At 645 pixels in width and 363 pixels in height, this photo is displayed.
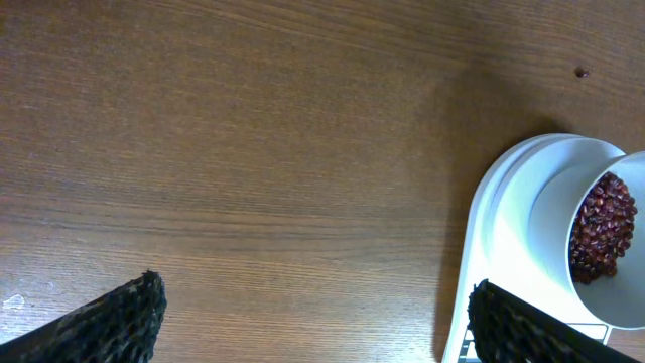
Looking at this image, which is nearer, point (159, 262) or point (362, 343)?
point (159, 262)

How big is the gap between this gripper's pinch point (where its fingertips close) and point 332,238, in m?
0.17

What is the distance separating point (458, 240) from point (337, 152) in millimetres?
133

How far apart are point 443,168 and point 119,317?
0.836ft

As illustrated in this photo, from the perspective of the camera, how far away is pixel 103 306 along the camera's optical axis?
71mm

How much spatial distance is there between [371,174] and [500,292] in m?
0.19

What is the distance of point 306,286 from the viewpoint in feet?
0.88

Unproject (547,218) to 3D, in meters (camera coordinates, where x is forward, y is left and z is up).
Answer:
(0.224, -0.155, -0.025)

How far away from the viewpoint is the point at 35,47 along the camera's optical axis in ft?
0.72

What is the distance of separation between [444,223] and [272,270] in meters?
0.15

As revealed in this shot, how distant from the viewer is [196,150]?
244 mm

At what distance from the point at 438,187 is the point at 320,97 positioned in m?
0.12

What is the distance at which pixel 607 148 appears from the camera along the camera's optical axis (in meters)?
0.26

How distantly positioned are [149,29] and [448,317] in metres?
0.34

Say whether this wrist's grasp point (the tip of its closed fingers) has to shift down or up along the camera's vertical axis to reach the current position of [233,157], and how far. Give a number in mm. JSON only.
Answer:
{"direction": "up", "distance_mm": 52}

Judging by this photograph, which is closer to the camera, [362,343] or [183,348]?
[183,348]

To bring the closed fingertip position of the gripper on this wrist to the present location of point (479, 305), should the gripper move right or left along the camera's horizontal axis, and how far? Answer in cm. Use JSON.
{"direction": "right", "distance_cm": 4.5}

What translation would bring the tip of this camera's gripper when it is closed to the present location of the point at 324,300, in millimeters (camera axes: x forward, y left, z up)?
(176, -1, -65)

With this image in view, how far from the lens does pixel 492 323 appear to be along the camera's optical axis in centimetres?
8.4

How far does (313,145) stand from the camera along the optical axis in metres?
0.26

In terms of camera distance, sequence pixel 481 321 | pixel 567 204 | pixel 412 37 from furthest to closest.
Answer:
pixel 412 37
pixel 567 204
pixel 481 321

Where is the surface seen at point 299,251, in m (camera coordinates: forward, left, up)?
(0.264, 0.019, -0.056)

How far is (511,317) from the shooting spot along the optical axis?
7.6 centimetres

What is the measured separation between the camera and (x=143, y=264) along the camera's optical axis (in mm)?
245

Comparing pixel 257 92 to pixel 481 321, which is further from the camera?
pixel 257 92

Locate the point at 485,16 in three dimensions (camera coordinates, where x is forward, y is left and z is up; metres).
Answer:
(0.270, -0.135, 0.138)

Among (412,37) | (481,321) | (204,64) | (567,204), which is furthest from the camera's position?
(412,37)
